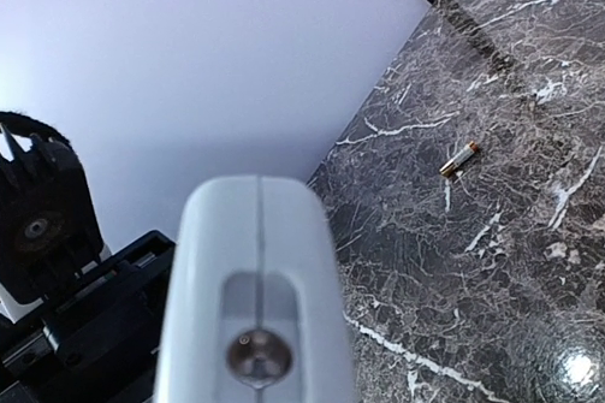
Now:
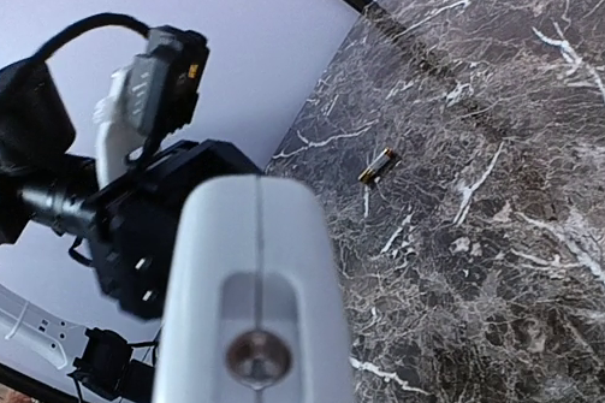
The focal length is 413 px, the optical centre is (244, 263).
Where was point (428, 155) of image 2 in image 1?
[518, 153]
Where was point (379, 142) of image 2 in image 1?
[461, 135]
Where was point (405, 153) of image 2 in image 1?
[492, 148]
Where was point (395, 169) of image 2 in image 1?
[480, 164]
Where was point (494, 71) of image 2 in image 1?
[589, 72]
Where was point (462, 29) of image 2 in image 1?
[550, 26]
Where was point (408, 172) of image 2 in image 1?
[495, 169]
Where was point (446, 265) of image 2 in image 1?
[541, 270]
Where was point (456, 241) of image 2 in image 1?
[551, 245]
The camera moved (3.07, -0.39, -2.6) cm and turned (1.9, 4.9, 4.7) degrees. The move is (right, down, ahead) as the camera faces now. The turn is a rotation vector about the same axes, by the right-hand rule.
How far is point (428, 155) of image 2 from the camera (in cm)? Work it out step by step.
Match in image 1: (518, 153)
Lens distortion: too large to triangulate
Depth by eye ≈ 31.4 cm
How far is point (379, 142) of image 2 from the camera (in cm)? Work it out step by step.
Match in image 1: (461, 135)
Lens distortion: too large to triangulate
Depth by eye ≈ 39.8 cm
